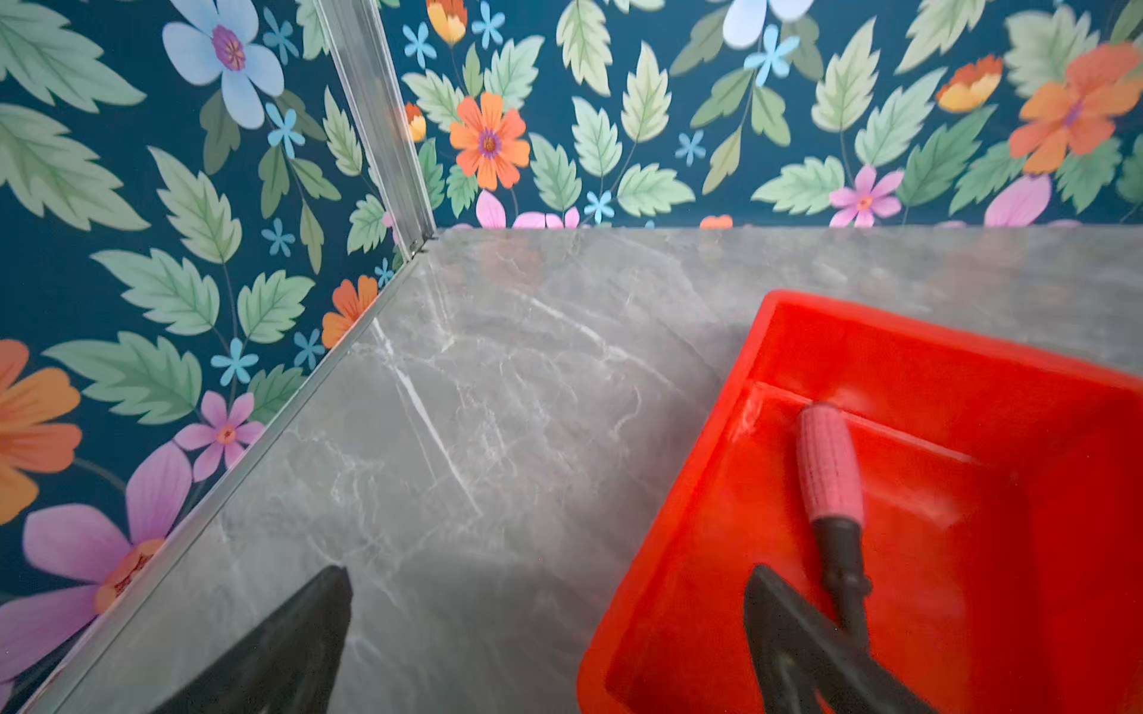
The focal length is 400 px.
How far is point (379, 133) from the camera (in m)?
0.450
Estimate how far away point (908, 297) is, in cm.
29.8
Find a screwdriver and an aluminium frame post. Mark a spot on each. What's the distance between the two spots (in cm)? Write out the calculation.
Screwdriver: at (829, 464), depth ≈ 17.7 cm
Aluminium frame post: at (383, 124), depth ≈ 44.6 cm
Offset across the image ≈ 42.6 cm
Depth offset = 44.6 - 17.7 = 26.9 cm
Distance = √(offset across the image² + depth offset²) = √(42.6² + 26.9²) = 50.4 cm
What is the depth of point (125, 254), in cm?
24.5
